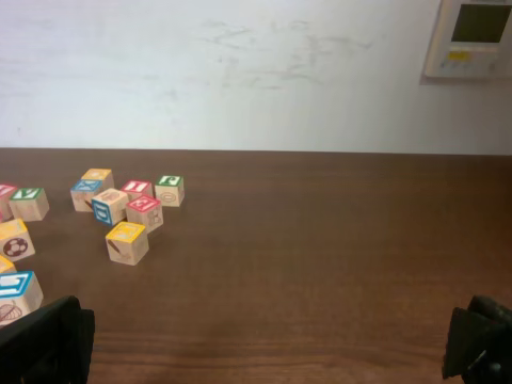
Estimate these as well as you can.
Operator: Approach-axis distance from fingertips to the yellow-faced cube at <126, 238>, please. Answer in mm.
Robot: 224 millimetres forward.
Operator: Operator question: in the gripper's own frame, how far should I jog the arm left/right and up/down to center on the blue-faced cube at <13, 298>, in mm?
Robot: Move 195 millimetres left and 123 millimetres down.
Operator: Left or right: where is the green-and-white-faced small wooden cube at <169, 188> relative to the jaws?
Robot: Pretty sure it's left.
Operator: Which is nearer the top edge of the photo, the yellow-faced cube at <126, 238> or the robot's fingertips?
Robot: The yellow-faced cube at <126, 238> is closer to the top edge than the robot's fingertips.
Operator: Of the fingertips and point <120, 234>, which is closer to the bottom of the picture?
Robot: The fingertips are closer to the bottom edge than point <120, 234>.
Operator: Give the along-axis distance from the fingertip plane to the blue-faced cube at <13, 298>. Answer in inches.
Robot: 5.6 inches more.
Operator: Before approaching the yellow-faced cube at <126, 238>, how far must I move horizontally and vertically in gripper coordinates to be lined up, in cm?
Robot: You'd move 12.9 centimetres left and 11.7 centimetres down.
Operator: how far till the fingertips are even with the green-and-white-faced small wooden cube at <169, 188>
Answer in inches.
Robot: About 13.2 inches, forward only.
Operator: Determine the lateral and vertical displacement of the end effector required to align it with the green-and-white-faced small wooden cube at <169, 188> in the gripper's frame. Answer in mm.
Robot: You'd move 110 millimetres left and 111 millimetres down.
